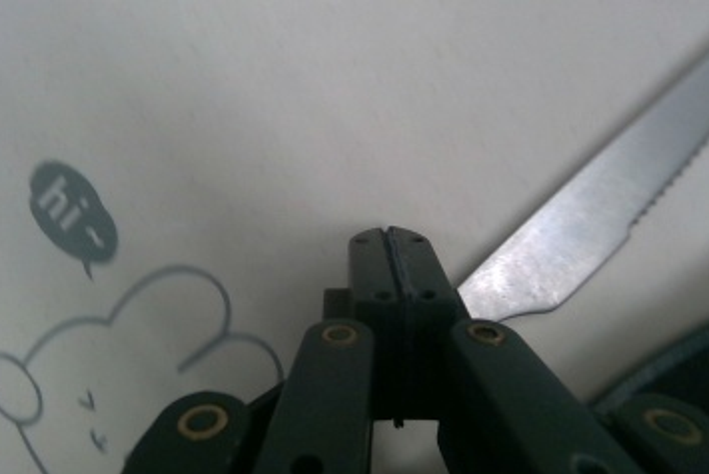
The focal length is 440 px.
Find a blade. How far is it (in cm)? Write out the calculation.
Position in the image: (574, 235)
Opposite edges: (608, 146), (656, 197)
Span in the image = sqrt((656 - 608)^2 + (197 - 146)^2) = 70 px
Physical span: about 1.7 cm
Distance = focal length * physical span / span in the image = 440 * 1.7 / 70 = 10.7 cm
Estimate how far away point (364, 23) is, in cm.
11.2
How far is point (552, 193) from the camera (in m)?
0.109
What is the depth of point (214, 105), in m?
0.115
